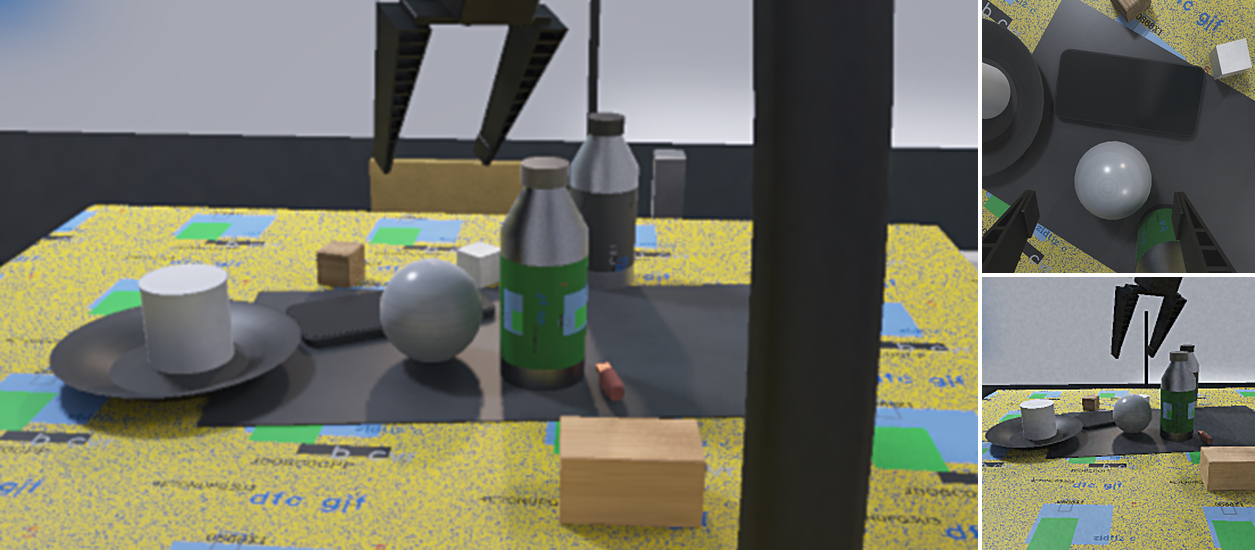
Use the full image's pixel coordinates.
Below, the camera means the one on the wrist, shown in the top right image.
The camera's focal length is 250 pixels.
What's the along-axis gap between the gripper tips and the bottle at pixel <1158, 250> in mm? No need to be exact.
=> 17
How far must the arm move sideways so the gripper is aligned with the cube at pixel <1129, 0> in mm? No need to be exact. Positive means right.
=> 14
Fingertips: closer than 400 mm to the plate? Write 1 for yes and 0 for no.
=> 1
From the wrist camera's point of view, how high or low is the cube at pixel <1129, 0> relative to the gripper's aim in mm? No need to be exact. Positive means up.
=> 97
In the eye-in-hand camera, how far vertically is the bottle at pixel <1158, 250> from the gripper's approach line in mm? No need to be exact. Count up as positive.
=> -55
Tell me whether the block at pixel <1230, 58> is left or right of the end effector.
=> right
